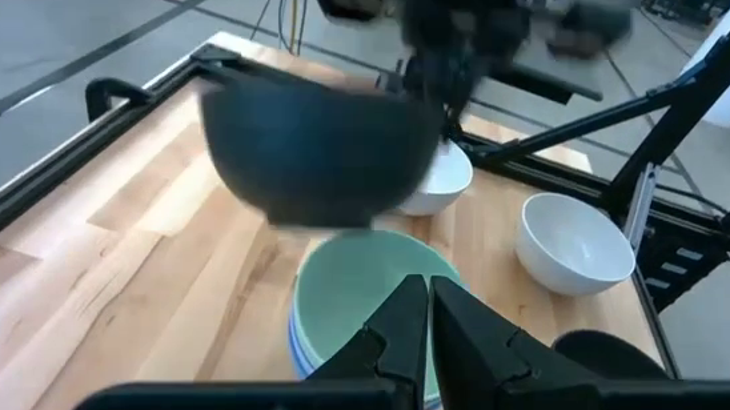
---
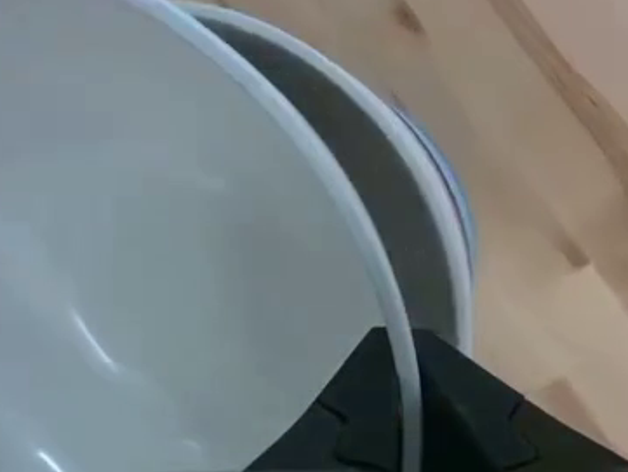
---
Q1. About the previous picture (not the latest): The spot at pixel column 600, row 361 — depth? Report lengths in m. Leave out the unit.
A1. 0.414

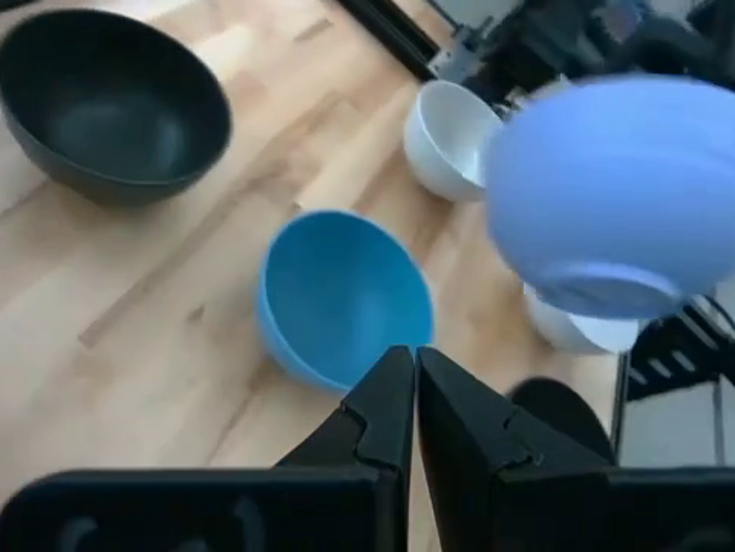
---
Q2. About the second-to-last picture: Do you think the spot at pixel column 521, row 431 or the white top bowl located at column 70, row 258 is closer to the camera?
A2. spot at pixel column 521, row 431

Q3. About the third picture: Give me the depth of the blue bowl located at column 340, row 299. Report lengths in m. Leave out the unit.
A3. 0.426

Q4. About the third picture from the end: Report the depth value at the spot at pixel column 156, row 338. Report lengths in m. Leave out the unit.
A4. 0.381

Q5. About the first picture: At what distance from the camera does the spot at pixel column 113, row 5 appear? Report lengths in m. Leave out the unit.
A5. 2.613

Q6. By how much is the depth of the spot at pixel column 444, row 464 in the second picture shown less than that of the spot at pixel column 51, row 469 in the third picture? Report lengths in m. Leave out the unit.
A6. 0.212

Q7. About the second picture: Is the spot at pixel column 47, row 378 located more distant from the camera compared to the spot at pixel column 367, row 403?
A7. yep

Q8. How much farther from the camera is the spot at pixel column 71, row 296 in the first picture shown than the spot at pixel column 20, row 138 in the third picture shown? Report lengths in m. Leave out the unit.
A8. 0.093

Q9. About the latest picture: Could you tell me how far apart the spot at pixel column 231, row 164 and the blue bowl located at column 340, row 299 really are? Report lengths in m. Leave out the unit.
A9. 0.163

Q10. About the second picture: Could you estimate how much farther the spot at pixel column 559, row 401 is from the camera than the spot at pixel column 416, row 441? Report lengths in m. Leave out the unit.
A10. 0.202

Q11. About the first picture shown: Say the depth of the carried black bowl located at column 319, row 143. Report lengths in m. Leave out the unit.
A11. 0.213

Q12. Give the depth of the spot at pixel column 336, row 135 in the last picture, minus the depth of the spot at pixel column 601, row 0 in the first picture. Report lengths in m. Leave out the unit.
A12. 0.316

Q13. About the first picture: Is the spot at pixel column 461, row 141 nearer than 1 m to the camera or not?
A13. yep

